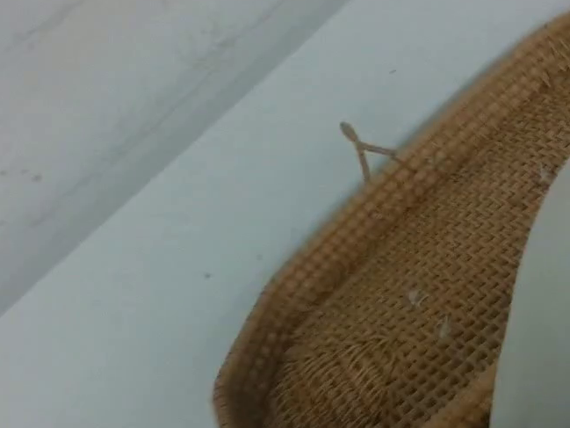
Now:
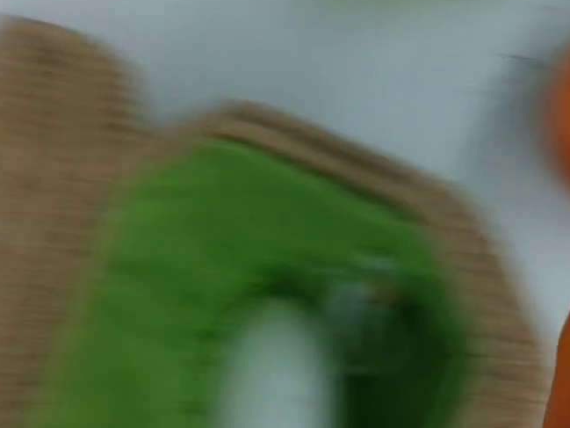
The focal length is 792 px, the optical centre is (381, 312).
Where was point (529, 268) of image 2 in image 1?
out of view
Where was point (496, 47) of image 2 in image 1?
out of view
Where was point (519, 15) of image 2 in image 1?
out of view
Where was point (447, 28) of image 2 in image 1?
out of view
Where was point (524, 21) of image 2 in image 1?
out of view
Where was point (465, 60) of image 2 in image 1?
out of view
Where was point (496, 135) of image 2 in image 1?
out of view
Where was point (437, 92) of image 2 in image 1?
out of view
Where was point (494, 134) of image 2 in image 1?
out of view
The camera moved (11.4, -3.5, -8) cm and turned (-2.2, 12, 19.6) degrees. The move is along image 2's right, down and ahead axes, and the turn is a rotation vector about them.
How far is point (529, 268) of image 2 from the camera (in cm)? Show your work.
In image 1: out of view, so can't triangulate
Estimated depth ≈ 37.5 cm
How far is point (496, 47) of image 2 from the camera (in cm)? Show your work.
In image 1: out of view, so can't triangulate
Estimated depth ≈ 39.6 cm
